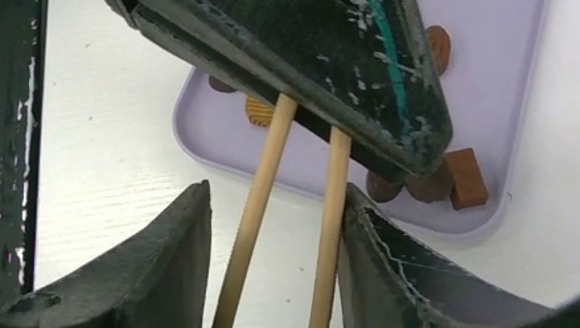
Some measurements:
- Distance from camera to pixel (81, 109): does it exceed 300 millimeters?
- yes
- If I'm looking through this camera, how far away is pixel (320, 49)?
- 114 millimeters
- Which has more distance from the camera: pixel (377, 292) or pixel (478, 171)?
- pixel (478, 171)
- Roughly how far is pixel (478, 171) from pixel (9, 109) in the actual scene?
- 327 millimeters
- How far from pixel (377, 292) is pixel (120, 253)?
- 43 millimeters
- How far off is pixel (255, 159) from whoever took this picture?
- 378 millimeters
